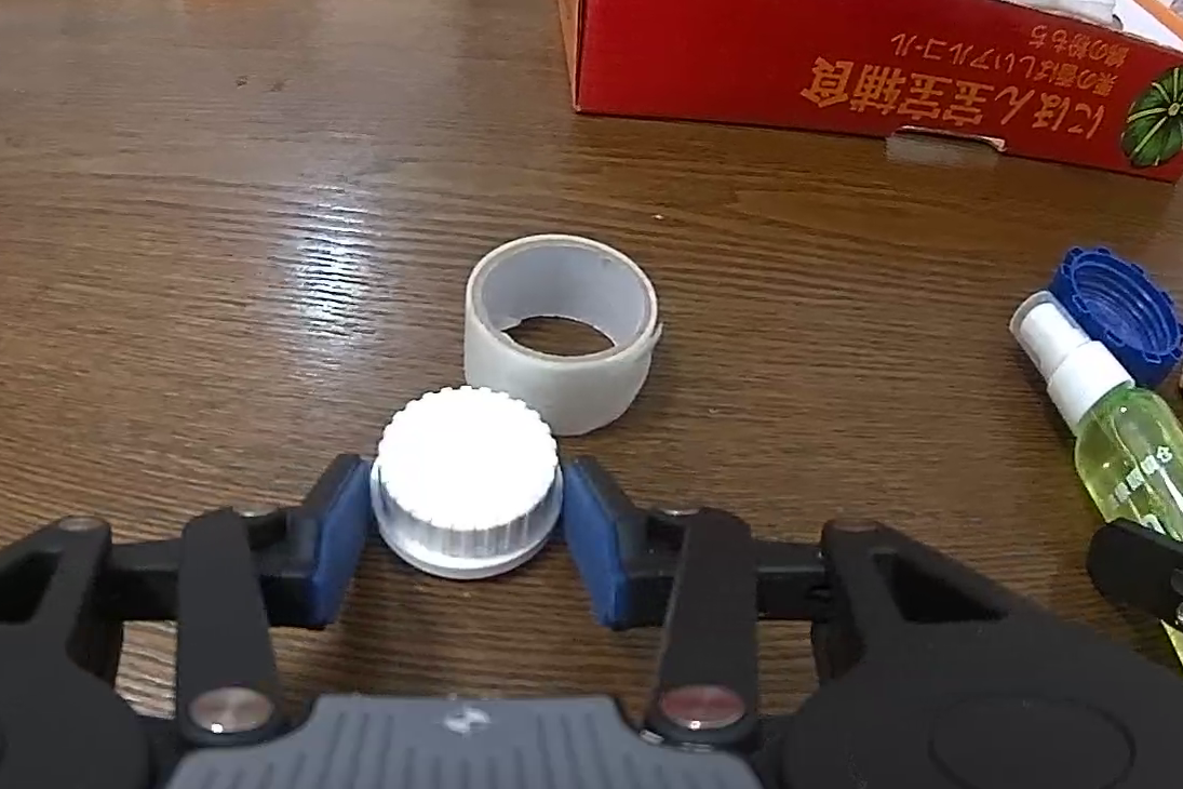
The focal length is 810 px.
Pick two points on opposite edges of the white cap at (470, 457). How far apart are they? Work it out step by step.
True size ≈ 4.1 cm
Edge pixels: (453, 580), (481, 387)
Size in the image = √((481 - 453)² + (580 - 387)²) = 195 px
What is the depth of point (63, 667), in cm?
6.0
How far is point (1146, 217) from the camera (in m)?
0.27
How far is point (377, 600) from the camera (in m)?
0.15
